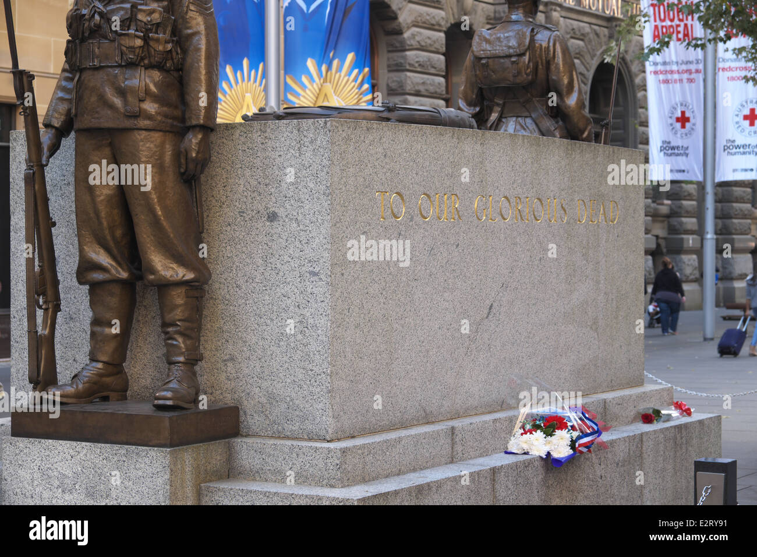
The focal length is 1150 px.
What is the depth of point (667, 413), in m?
7.703
